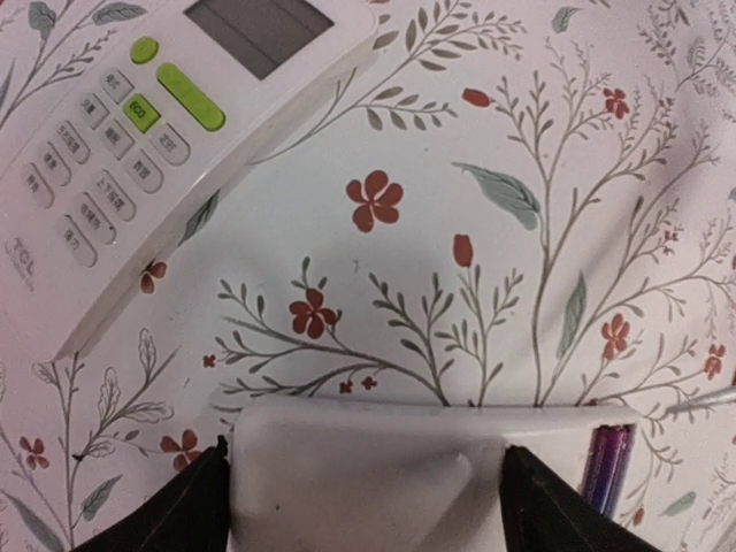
the surface at (x=200, y=148) ↔ the surface at (x=375, y=250) distance:
5.4 centimeters
estimated 3D distance, the surface at (x=128, y=97) to the surface at (x=415, y=236):
8.9 centimeters
camera range to the surface at (x=415, y=236):
10.9 centimeters
real distance the surface at (x=378, y=299) to the surface at (x=268, y=505):
6.2 centimeters
the surface at (x=128, y=97) depth estimate:
8.5 centimeters
closer to viewer the surface at (x=378, y=299) vs the surface at (x=268, y=505):
The surface at (x=268, y=505)
the surface at (x=447, y=529) depth (from camera):
8.8 centimeters
